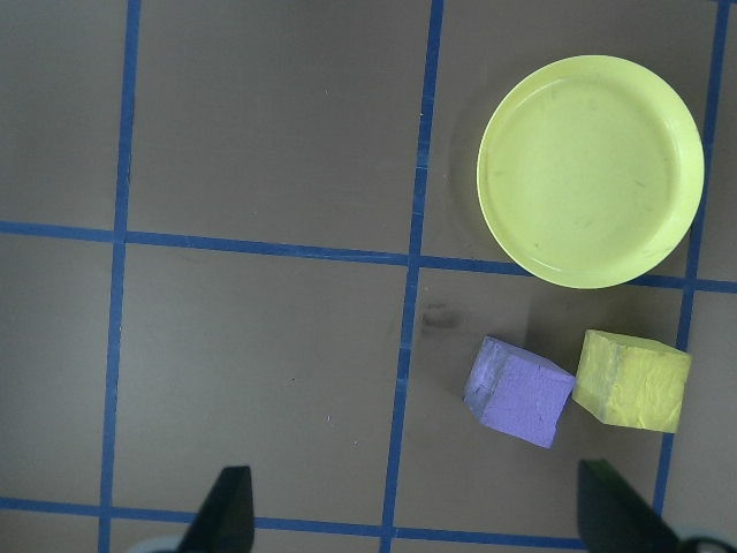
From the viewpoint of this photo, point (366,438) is 45.9 cm away.
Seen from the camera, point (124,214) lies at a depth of 43.6 cm.
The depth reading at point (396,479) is 46.3 cm.
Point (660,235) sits 44.3 cm from the camera.
